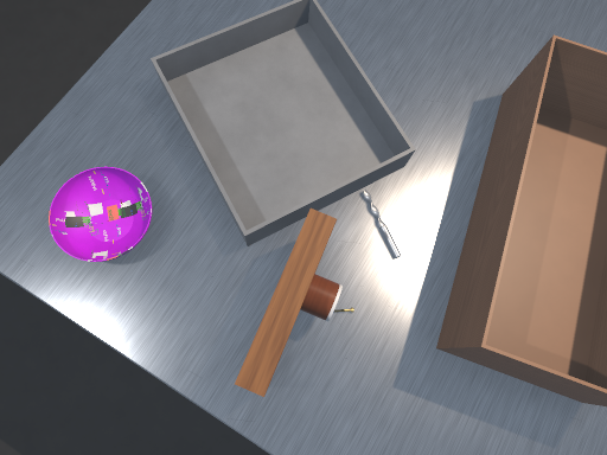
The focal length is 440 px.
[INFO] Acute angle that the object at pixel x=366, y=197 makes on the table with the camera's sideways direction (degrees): 66
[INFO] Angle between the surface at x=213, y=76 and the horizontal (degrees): 0
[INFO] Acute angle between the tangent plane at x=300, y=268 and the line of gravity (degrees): 90
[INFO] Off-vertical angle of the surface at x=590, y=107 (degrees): 0
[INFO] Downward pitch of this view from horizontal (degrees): 74
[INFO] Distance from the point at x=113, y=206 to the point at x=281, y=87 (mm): 282
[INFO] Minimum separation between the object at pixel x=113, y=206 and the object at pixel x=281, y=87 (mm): 78
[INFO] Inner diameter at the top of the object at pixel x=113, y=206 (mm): 117
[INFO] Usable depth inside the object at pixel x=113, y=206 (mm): 32
